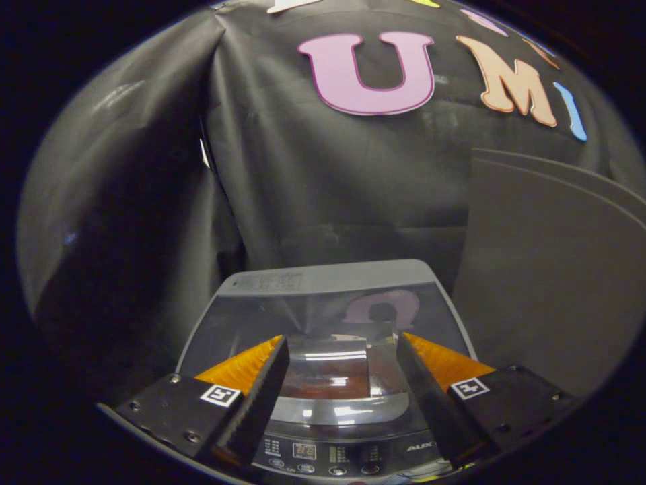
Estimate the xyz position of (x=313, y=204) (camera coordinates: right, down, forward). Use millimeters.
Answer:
(-15, -66, 328)

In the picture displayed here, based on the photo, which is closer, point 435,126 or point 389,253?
point 435,126

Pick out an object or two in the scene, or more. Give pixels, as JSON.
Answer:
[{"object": "tall flat grey panel", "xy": [554, 282]}, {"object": "grey top-loading washing machine", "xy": [326, 276]}, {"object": "glass", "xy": [329, 380]}, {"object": "control panel", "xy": [329, 453]}]

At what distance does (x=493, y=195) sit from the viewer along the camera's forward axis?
0.271m

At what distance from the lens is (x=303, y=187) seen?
1.041 ft

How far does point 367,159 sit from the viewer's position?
289 mm

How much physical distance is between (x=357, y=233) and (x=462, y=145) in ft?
0.763

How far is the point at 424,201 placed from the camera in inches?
12.03

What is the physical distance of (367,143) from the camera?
0.912 ft

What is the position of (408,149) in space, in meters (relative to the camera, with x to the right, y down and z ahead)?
(0.118, -0.154, 0.274)

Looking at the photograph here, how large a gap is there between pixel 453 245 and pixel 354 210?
7.26 inches

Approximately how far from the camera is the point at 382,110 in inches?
9.85

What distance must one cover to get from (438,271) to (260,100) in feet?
1.457

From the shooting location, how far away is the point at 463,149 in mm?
255

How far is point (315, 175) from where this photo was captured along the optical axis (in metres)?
0.308
